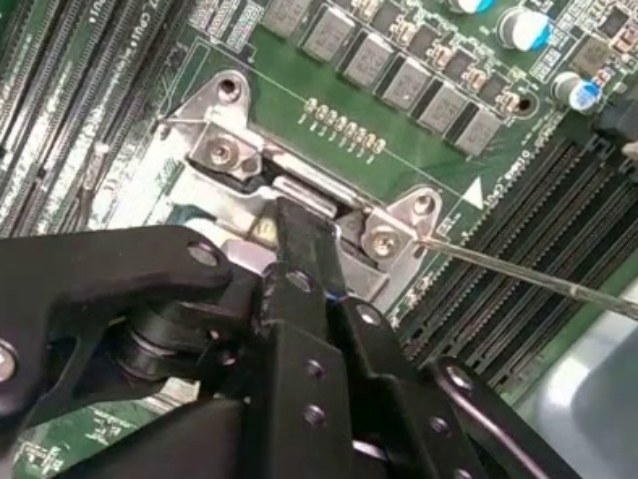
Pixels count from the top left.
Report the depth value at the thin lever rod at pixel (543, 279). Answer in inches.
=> 6.9 inches.
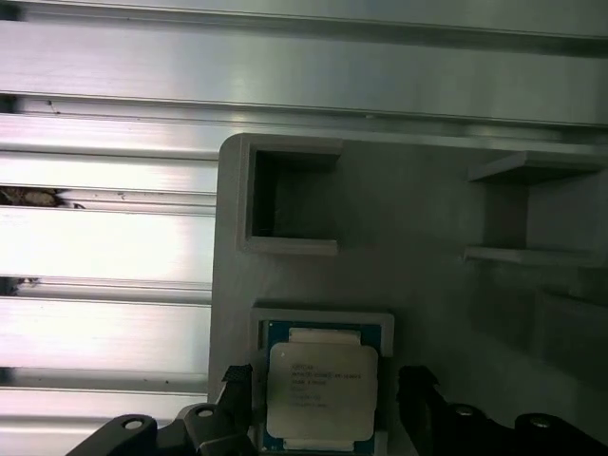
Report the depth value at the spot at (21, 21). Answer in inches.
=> 6.4 inches.
